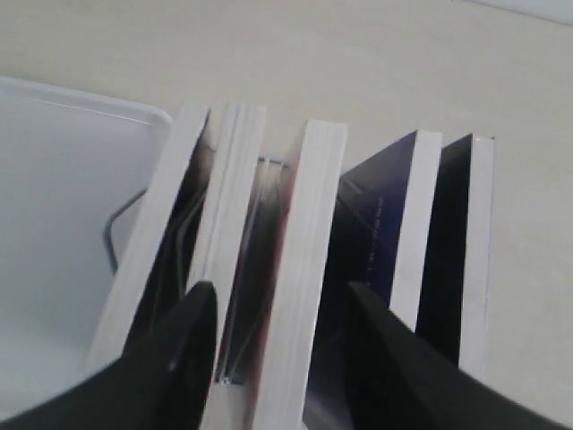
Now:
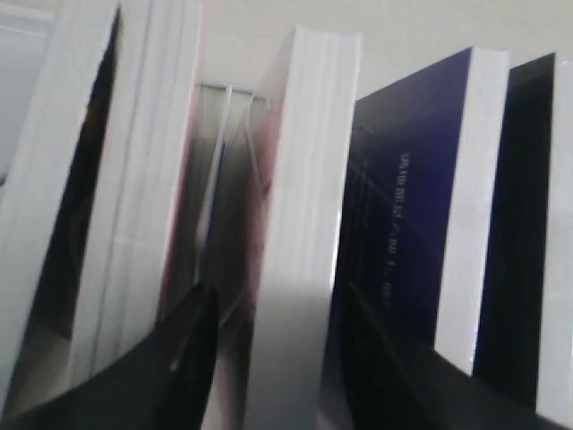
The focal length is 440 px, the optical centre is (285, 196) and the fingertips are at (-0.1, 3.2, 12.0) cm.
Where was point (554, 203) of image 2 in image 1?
[470, 231]
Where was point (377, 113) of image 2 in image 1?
[364, 175]
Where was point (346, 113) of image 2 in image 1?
[335, 174]
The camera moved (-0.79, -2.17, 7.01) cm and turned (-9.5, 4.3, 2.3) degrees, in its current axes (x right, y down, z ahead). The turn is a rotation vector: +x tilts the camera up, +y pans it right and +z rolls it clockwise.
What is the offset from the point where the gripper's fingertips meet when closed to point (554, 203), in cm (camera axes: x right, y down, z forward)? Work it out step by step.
Same point in image 1: (470, 231)
Lens distortion: small
Corrected for the turn = (470, 231) rotated by (9.5, -4.3, -2.3) degrees = (432, 151)
Disparity in x = 432 - 554 = -122 px
Pixels from centre = 432 - 285 = 147 px
Depth = (focal length · move right - pixels from centre · move ahead) / disparity = (440 · (-0.79) - 147 · 7.01) / (-122) = (-347.6 - 1030.47) / (-122) = -1378.07 / (-122) = 11.3 cm
Right of the camera = (x - centre x) · depth / focal length = (554 - 285) · 11.3 / 440 = 6.9 cm
Down from the camera = (y - centre y) · depth / focal length = (203 - 196) · 11.3 / 440 = 0.2 cm
From the fingertips = (right, down, depth) - fingertips = (6.9, 0.2, 11.3) - (-0.1, 3.2, 12.0) = (7.0, -3.0, -0.7) cm
Between the fingers? no
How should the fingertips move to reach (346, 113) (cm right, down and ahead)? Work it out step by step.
Same point in image 1: (335, 174)
Lens distortion: small
Corrected for the turn = (335, 174) rotated by (9.5, -4.3, -2.3) degrees = (300, 99)
Disparity in x = 300 - 346 = -46 px
Pixels from centre = 300 - 285 = 15 px
Depth = (focal length · move right - pixels from centre · move ahead) / disparity = (440 · (-0.79) - 15 · 7.01) / (-46) = (-347.6 - 105.15) / (-46) = -452.75 / (-46) = 9.8 cm
Right of the camera = (x - centre x) · depth / focal length = (346 - 285) · 9.8 / 440 = 1.4 cm
Down from the camera = (y - centre y) · depth / focal length = (113 - 196) · 9.8 / 440 = -1.8 cm
From the fingertips = (right, down, depth) - fingertips = (1.4, -1.8, 9.8) - (-0.1, 3.2, 12.0) = (1.5, -5.0, -2.2) cm
Between the fingers? no
